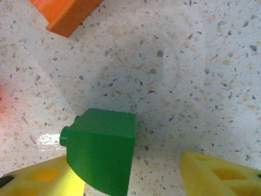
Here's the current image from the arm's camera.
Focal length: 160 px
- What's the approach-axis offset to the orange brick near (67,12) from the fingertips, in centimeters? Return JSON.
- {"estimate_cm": 1.0}
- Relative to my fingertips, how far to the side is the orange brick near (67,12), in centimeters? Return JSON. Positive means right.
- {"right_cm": -2.9}
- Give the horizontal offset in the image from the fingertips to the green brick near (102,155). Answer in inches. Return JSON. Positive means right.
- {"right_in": -0.6}
